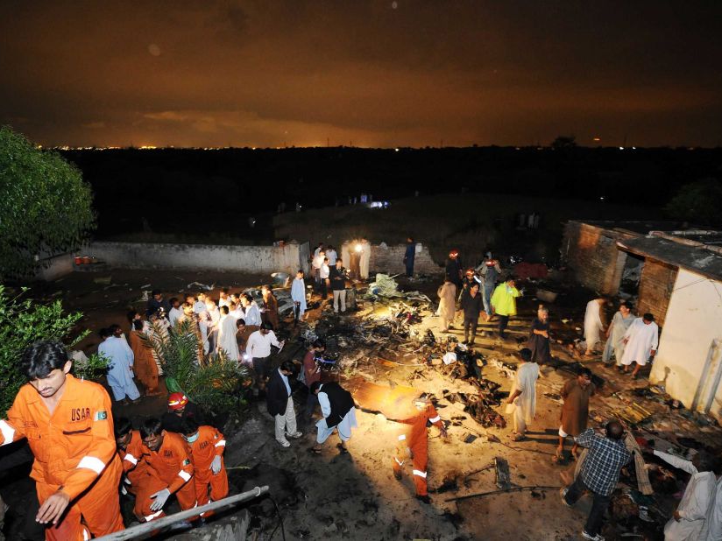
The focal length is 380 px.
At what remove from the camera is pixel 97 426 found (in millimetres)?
3194

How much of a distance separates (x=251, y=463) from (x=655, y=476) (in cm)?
625

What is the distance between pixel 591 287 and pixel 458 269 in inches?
225

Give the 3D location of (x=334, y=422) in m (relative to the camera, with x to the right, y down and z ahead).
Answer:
(-0.41, 2.34, 5.79)

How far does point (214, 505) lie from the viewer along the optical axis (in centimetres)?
330

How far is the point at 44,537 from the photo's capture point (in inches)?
183

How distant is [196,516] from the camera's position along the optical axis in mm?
4713

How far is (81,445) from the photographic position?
10.7 ft

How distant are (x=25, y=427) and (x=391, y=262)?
13.7 m

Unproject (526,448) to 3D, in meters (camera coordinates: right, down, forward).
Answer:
(2.80, 3.02, 6.34)

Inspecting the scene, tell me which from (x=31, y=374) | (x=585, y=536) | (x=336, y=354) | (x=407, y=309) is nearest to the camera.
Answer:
(x=31, y=374)

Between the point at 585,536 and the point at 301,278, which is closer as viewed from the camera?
the point at 585,536

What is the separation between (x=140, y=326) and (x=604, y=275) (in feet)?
47.4

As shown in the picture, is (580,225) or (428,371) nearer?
(428,371)

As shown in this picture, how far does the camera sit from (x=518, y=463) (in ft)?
19.8

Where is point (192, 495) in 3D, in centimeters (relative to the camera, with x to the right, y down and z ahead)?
(-204, 273, 456)

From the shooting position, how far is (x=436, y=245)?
17.5 metres

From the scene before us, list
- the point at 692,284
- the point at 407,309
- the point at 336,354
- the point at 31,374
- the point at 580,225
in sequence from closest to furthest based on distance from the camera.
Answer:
the point at 31,374, the point at 692,284, the point at 336,354, the point at 407,309, the point at 580,225

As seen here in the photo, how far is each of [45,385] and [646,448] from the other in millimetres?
8049

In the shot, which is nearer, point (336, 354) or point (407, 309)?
point (336, 354)

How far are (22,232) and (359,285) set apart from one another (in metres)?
9.90

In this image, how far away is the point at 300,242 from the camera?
1616cm

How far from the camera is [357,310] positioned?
480 inches
